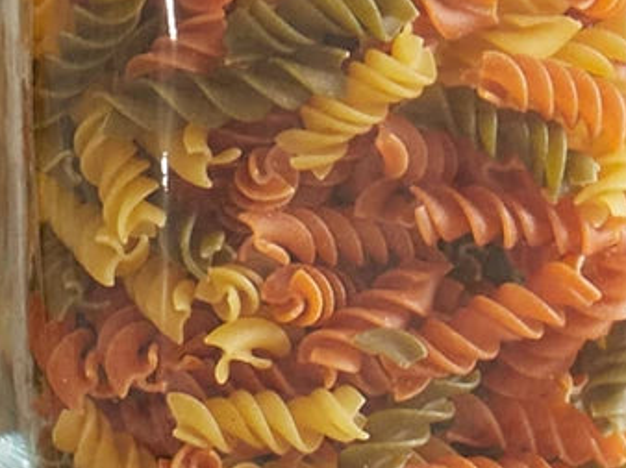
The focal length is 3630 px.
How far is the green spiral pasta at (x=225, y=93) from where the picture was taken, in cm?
~58.3 centimetres
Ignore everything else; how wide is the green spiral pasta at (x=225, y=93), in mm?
~9 millimetres
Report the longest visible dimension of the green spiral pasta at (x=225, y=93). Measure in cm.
~3.9 centimetres
